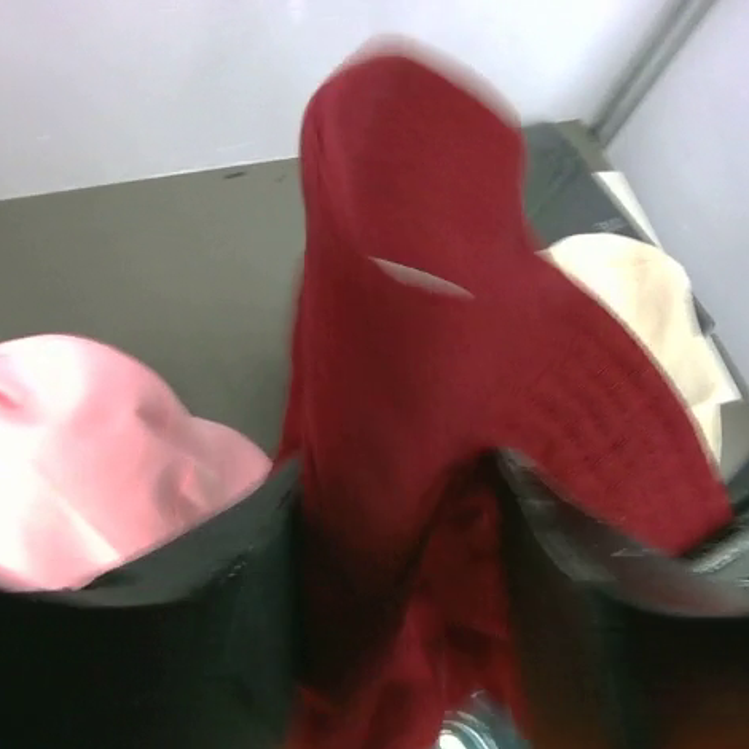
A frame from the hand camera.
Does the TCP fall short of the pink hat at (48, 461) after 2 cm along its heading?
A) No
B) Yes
B) Yes

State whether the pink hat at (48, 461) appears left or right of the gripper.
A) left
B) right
A) left

